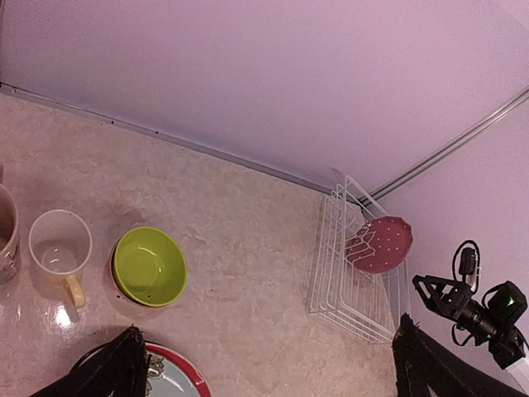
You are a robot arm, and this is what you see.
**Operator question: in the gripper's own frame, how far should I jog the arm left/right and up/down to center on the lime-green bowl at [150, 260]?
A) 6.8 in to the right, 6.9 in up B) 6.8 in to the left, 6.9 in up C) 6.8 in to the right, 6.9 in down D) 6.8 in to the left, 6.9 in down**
D

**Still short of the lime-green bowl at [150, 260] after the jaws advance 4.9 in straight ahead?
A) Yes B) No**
A

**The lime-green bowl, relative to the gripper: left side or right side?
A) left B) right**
A

